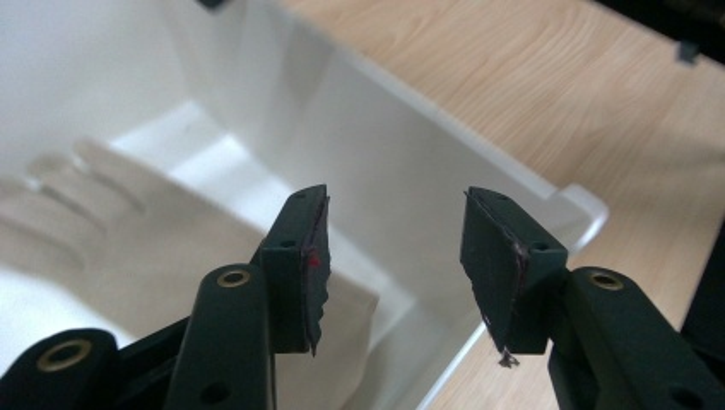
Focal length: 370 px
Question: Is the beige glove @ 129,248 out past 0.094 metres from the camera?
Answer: yes

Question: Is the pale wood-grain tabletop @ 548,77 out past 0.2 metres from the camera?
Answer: yes

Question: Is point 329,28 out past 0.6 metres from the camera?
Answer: no

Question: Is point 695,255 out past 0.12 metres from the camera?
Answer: yes

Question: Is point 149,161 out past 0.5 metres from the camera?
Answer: no

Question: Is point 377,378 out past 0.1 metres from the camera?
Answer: yes

